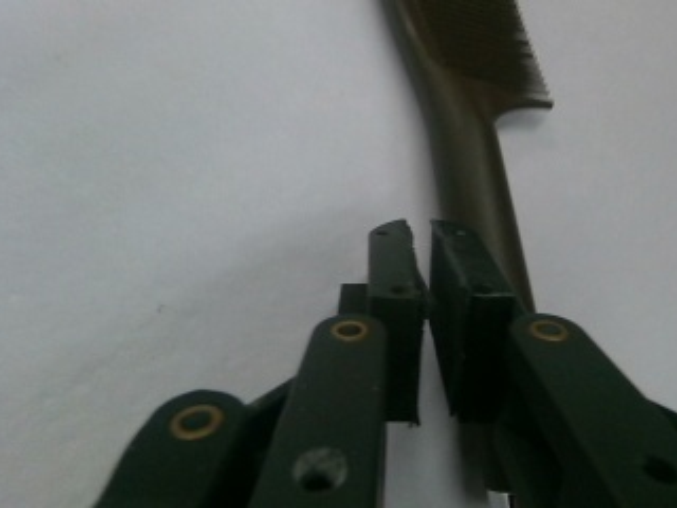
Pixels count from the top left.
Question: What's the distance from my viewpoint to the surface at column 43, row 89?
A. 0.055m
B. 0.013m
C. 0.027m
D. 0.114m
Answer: D

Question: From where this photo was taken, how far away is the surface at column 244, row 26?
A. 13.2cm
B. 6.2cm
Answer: A

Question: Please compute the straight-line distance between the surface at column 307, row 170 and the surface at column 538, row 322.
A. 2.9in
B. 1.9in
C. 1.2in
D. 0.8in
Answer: A

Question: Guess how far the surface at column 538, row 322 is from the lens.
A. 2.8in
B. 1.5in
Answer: A

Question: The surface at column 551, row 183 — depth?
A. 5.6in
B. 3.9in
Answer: A

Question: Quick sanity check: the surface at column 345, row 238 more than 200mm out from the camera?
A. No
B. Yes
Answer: A

